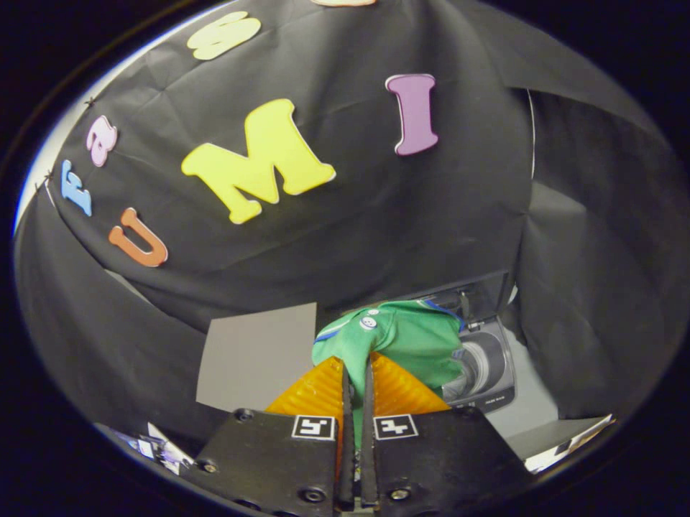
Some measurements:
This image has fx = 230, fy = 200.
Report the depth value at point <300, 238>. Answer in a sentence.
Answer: Point <300, 238> is at a depth of 784 mm.
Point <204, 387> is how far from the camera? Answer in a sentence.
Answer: The distance between the camera and point <204, 387> comes out to 436 mm.
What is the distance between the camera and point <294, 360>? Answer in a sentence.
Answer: Seen from the camera, point <294, 360> lies at a depth of 429 mm.
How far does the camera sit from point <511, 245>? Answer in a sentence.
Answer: As far as I can tell, point <511, 245> is 716 mm from the camera.
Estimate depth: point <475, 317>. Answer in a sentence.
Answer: Point <475, 317> lies at roughly 489 mm from the camera.
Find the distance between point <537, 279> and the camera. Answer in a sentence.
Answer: The z-distance from the camera to point <537, 279> is 636 mm.
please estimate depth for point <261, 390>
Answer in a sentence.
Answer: Relative to the camera, point <261, 390> sits at a depth of 397 mm.
